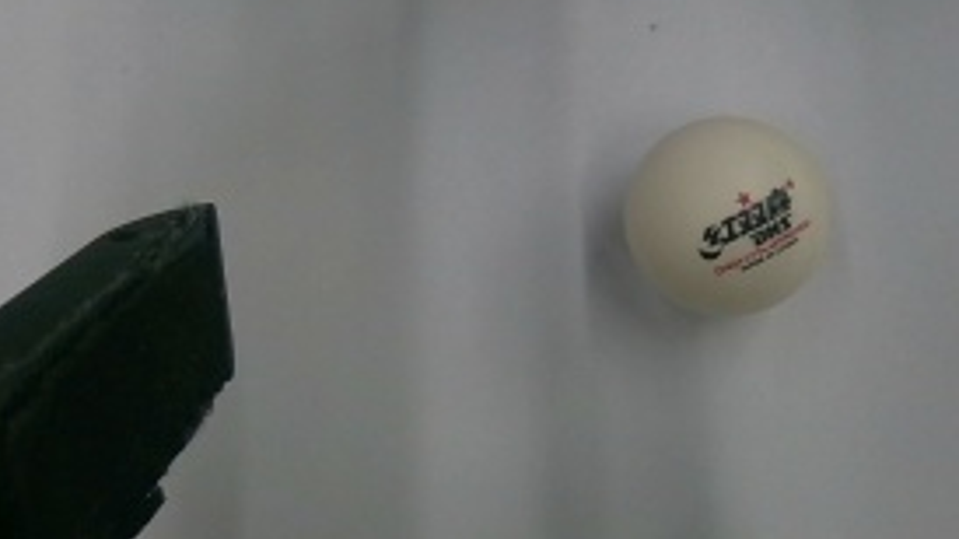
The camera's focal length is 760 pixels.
**Question:** Before the grasp: does the white table tennis ball fit within a 17 millimetres grip aperture? Yes or no?
**Answer:** no

**Question:** Give me the range from the camera to the white table tennis ball. Report lengths in mm. Leave out the unit.
**Answer:** 134

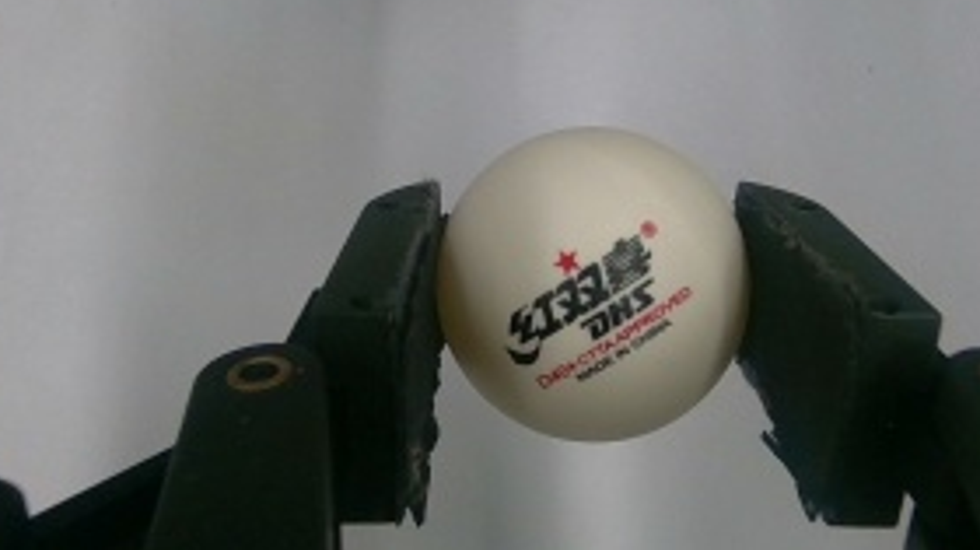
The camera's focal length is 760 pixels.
**Question:** Give me the range from the camera to the white table tennis ball. Report lengths in mm. Leave out the unit.
**Answer:** 82

